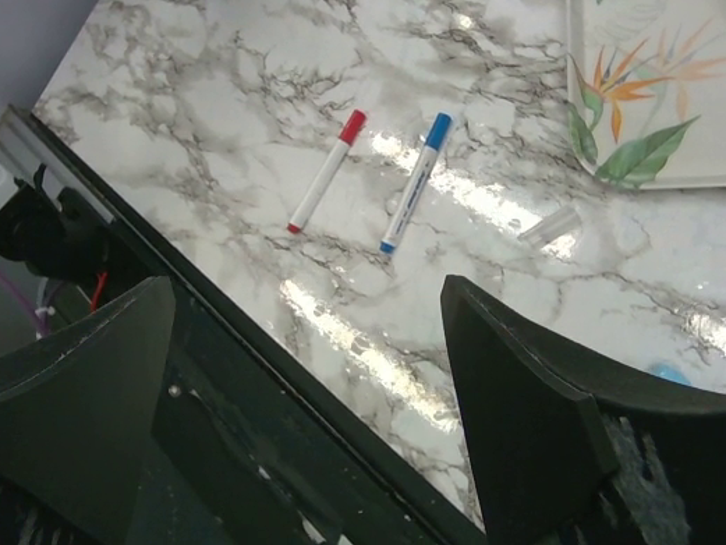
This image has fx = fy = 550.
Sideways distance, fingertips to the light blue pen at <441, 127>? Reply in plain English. About 100 millimetres to the right.
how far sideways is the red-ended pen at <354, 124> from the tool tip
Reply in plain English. Something like 31 millimetres to the right.
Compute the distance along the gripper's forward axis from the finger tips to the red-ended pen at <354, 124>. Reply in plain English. 293 millimetres.
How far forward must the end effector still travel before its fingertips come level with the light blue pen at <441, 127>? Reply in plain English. Roughly 262 millimetres.
